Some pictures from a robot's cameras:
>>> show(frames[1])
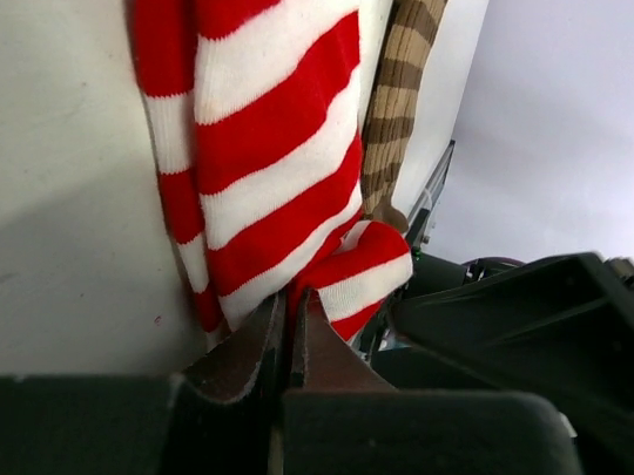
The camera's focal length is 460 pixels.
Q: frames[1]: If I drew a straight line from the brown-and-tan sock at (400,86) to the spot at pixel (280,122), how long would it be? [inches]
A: Measured point to point, the brown-and-tan sock at (400,86) and the spot at pixel (280,122) are 4.9 inches apart.
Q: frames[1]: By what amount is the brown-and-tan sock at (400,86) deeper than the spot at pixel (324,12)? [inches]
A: The extra depth of the brown-and-tan sock at (400,86) over the spot at pixel (324,12) is 4.1 inches.
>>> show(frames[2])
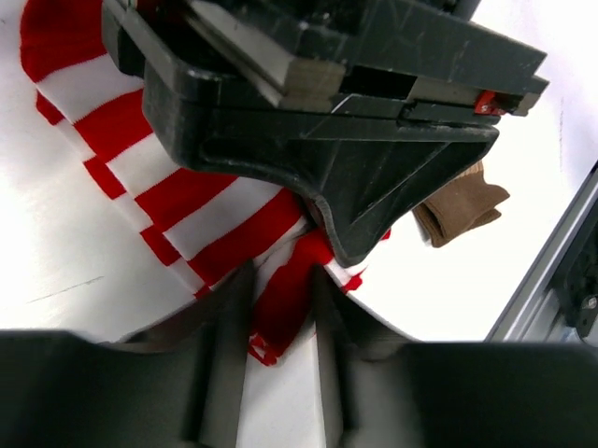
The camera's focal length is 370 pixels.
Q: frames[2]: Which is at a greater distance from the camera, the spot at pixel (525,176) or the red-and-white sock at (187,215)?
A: Of the spot at pixel (525,176) and the red-and-white sock at (187,215), the more remote from the camera is the spot at pixel (525,176).
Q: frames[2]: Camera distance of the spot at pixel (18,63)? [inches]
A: From the lens, the spot at pixel (18,63) is about 4.7 inches away.
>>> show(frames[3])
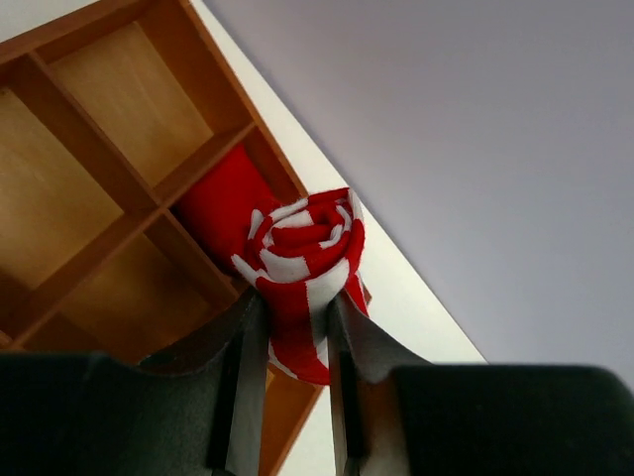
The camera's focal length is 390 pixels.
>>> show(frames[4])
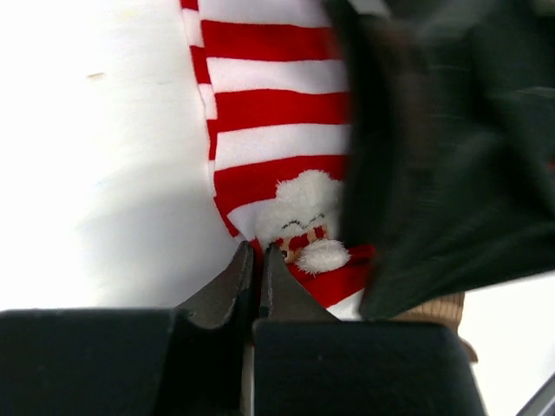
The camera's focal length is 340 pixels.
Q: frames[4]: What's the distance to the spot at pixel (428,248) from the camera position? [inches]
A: From where the picture was taken, the spot at pixel (428,248) is about 4.5 inches away.
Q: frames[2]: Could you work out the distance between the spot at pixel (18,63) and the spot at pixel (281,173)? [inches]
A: The segment joining the spot at pixel (18,63) and the spot at pixel (281,173) has a length of 4.2 inches.
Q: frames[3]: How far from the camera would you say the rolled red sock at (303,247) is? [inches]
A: Looking through the camera, the rolled red sock at (303,247) is about 4.8 inches away.
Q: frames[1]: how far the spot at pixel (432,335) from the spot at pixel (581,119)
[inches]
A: In the real scene, the spot at pixel (432,335) and the spot at pixel (581,119) are separated by 21.7 inches, point to point.
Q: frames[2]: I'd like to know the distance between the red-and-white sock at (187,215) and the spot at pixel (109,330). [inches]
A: The actual distance between the red-and-white sock at (187,215) and the spot at pixel (109,330) is close to 2.0 inches.
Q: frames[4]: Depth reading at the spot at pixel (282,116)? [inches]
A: Measured from the camera, the spot at pixel (282,116) is 6.1 inches away.
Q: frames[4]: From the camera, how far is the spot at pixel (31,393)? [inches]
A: The depth of the spot at pixel (31,393) is 1.2 inches.
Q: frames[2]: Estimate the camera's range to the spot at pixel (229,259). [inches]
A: Seen from the camera, the spot at pixel (229,259) lies at a depth of 5.6 inches.
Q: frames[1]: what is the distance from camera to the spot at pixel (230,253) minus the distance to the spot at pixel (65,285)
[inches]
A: The spot at pixel (230,253) sits deeper in the scene than the spot at pixel (65,285), by 1.2 inches.
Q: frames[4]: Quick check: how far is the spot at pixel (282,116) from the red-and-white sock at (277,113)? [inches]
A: Taking depth into account, the spot at pixel (282,116) and the red-and-white sock at (277,113) are 0.1 inches apart.
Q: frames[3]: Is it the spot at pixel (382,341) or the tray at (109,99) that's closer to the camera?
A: Comparing how far the spot at pixel (382,341) and the tray at (109,99) are from the camera, the nearer is the spot at pixel (382,341).
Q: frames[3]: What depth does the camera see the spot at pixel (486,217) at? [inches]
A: The spot at pixel (486,217) lies at roughly 14.2 inches from the camera.
